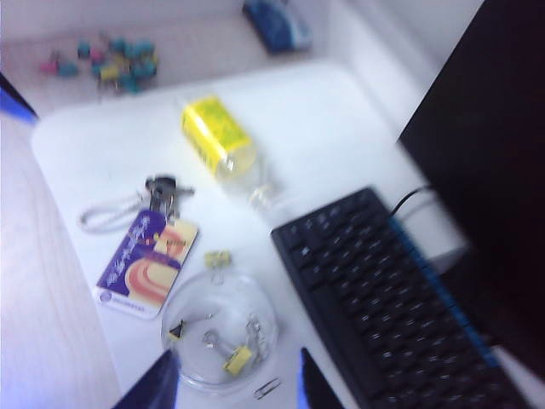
- If you stood in front of the camera looking at it, would the black keyboard @ column 405, row 349 be on your left?
[A] yes [B] no
- A
- If the black keyboard @ column 405, row 349 swapped spots with whatever lies at the centre of the frame, would the centre item head left or right?
[A] left [B] right
- B
